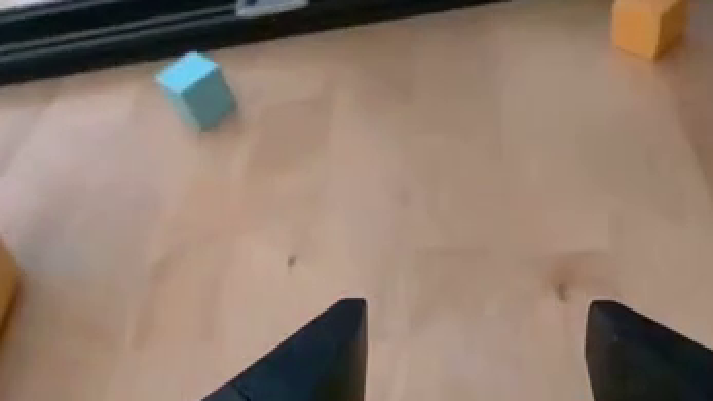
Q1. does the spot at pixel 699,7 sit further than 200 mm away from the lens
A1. Yes.

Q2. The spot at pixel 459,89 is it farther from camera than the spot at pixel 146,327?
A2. Yes.

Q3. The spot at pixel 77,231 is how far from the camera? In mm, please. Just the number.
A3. 387

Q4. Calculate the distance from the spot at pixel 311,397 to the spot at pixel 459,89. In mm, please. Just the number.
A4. 329

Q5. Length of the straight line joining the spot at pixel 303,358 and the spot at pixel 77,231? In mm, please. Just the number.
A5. 339

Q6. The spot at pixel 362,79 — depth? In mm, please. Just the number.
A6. 411

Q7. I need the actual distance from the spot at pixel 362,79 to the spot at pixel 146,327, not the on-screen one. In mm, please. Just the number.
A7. 190

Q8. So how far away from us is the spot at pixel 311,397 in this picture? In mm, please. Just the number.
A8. 72

